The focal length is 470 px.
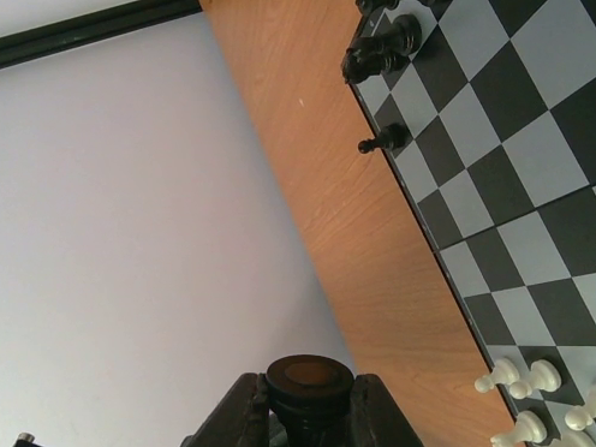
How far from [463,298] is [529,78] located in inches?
5.84

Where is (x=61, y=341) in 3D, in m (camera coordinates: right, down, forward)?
(-0.321, 0.161, 0.637)

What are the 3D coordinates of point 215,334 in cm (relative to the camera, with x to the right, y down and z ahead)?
(-11.7, 15.9, 67.2)

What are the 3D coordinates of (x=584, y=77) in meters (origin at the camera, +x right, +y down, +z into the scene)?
(0.097, -0.050, 0.157)

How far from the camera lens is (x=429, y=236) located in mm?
296

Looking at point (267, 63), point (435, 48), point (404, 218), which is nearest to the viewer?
point (435, 48)

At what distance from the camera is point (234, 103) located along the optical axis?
744mm

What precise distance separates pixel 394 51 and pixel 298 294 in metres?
0.492

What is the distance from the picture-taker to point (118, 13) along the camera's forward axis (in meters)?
0.717

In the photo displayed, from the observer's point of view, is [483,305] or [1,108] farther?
[1,108]

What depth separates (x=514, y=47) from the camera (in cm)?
18.0

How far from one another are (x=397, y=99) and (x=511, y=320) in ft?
0.454

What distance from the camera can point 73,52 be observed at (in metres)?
0.719

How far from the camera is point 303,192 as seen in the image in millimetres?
573

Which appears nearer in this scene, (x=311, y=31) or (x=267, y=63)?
(x=311, y=31)

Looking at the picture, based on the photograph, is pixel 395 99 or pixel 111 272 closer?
pixel 395 99

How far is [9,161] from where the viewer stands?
671mm

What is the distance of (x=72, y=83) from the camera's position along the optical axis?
2.325 ft

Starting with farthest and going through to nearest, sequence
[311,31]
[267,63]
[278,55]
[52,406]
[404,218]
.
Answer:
1. [52,406]
2. [267,63]
3. [278,55]
4. [311,31]
5. [404,218]

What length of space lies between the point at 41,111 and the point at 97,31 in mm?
145

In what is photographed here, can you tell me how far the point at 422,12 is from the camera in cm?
22.3

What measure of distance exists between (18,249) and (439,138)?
0.617 meters

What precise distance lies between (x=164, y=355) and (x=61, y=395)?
14.0 centimetres
